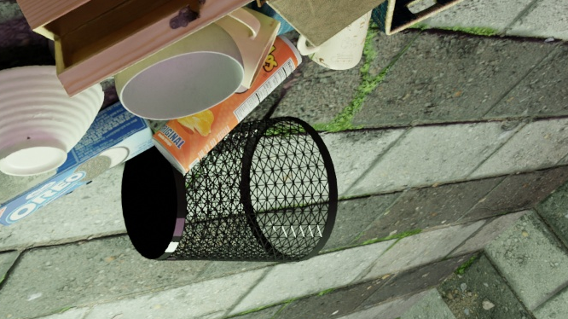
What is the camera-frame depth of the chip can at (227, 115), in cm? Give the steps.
Edges: (164, 155), (292, 42)
True span across the view: about 21.9 cm
Span in the image = sqrt((292 - 164)^2 + (155 - 42)^2) = 171 px
Focal length: about 780 px
Depth = focal length * true span / span in the image = 780 * 21.9 / 171 = 99.9 cm
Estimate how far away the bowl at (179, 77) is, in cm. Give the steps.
Edges: (124, 107), (238, 49)
True span across the view: about 13.3 cm
Span in the image = sqrt((238 - 124)^2 + (107 - 49)^2) = 128 px
Depth = focal length * true span / span in the image = 780 * 13.3 / 128 = 81.0 cm
